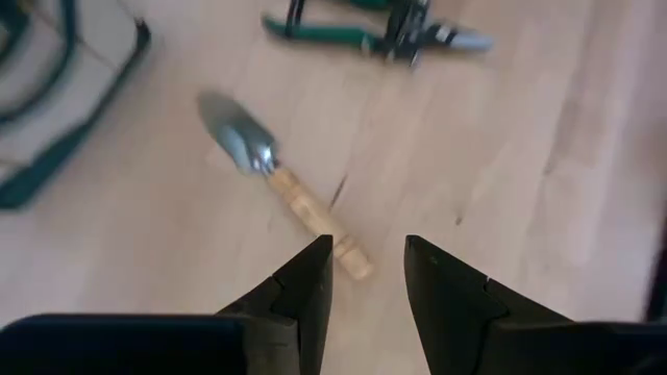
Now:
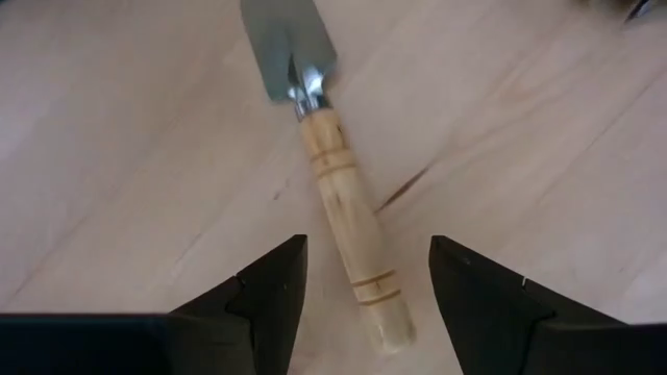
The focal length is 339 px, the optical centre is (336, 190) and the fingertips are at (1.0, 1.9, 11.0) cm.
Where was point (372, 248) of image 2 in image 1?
[334, 227]
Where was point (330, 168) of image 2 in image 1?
[294, 196]
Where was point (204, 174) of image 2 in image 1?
[220, 229]
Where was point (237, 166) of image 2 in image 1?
[238, 217]
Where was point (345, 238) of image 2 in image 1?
[317, 226]
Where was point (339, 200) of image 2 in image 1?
[305, 211]
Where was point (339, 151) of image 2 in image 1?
[295, 186]
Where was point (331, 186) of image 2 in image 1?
[299, 205]
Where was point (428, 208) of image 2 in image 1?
[356, 198]
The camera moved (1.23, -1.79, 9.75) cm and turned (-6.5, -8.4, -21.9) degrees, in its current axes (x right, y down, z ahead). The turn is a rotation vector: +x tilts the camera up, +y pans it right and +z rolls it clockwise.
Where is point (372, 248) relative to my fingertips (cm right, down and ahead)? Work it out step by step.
Same point in image 1: (334, 227)
Lens distortion: small
Without the rotation = (334, 227) rotated by (6.5, 8.4, 21.9) degrees = (376, 195)
Disparity in y = 195 − 248 = -53 px
Pixels from centre = 195 − 190 = 5 px
Depth = (focal length × move down − pixels from centre × move ahead) ÷ disparity = (339 × (-1.79) − 5 × 9.75) ÷ (-53) = (-606.81 − 48.75) ÷ (-53) = -655.56 ÷ (-53) = 12.4 cm
Right of the camera = (x − centre x) × depth ÷ focal length = (372 − 336) × 12.4 ÷ 339 = 1.3 cm
Down from the camera = (y − centre y) × depth ÷ focal length = (248 − 190) × 12.4 ÷ 339 = 2.1 cm
From the fingertips = (right, down, depth) − fingertips = (1.3, 2.1, 12.4) − (1.0, 1.9, 11.0) = (0.3, 0.2, 1.4) cm
Would closing now pinch that exact spot? maybe
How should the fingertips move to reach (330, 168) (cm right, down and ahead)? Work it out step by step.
Same point in image 1: (294, 196)
Lens distortion: small
Without the rotation = (294, 196) rotated by (6.5, 8.4, 21.9) degrees = (351, 152)
Disparity in x = 351 − 330 = 21 px
Pixels from centre = 351 − 336 = 15 px
Depth = (focal length × move right − pixels from centre × move ahead) ÷ disparity = (339 × 1.23 − 15 × 9.75) ÷ 21 = (416.97 − 146.25) ÷ 21 = 270.72 ÷ 21 = 12.9 cm
Right of the camera = (x − centre x) × depth ÷ focal length = (330 − 336) × 12.9 ÷ 339 = -0.2 cm
Down from the camera = (y − centre y) × depth ÷ focal length = (168 − 190) × 12.9 ÷ 339 = -0.8 cm
From the fingertips = (right, down, depth) − fingertips = (-0.2, -0.8, 12.9) − (1.0, 1.9, 11.0) = (-1.2, -2.7, 1.9) cm
Would closing now pinch that exact spot? no
